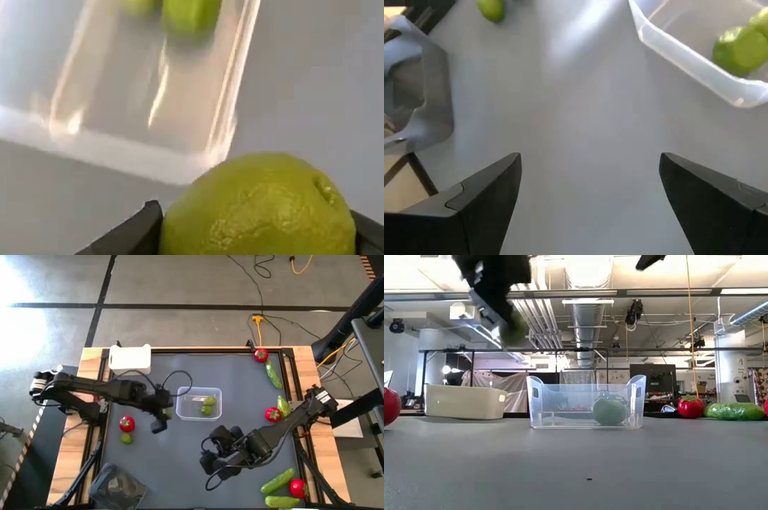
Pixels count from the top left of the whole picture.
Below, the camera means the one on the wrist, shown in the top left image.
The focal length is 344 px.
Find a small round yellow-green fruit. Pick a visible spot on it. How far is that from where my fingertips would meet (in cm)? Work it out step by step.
Where the fingertips would meet: at (243, 218), depth ≈ 11.0 cm
Small round yellow-green fruit: at (252, 244), depth ≈ 7.5 cm
Ahead = object depth - fingertip depth = 7.5 - 11.0 = -3.5 cm
Right of the fingertips ≈ -0.1 cm
Down from the fingertips ≈ 0.0 cm
Total distance = sqrt(ahead^2 + right^2 + down^2) = sqrt((-3.5)^2 + (-0.1)^2 + 0.0^2) = 3.5 cm
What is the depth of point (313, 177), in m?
0.09
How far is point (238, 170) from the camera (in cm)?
8.5
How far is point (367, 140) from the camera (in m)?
0.27
